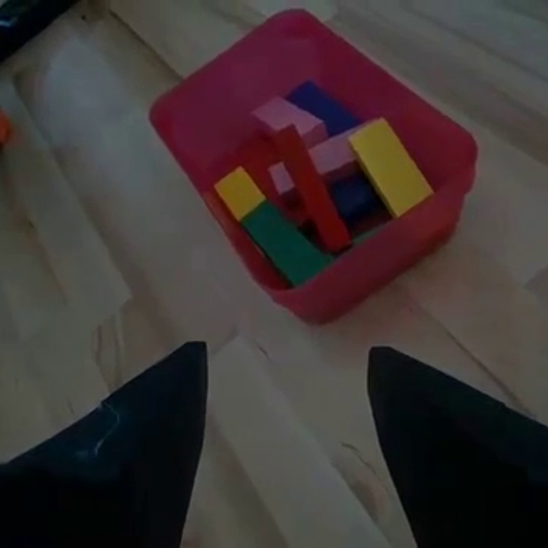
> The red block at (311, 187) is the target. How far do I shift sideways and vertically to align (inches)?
right by 1.0 / up by 0.1
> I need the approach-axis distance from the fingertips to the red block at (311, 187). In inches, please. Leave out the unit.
7.4
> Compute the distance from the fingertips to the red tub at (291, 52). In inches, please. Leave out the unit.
11.7
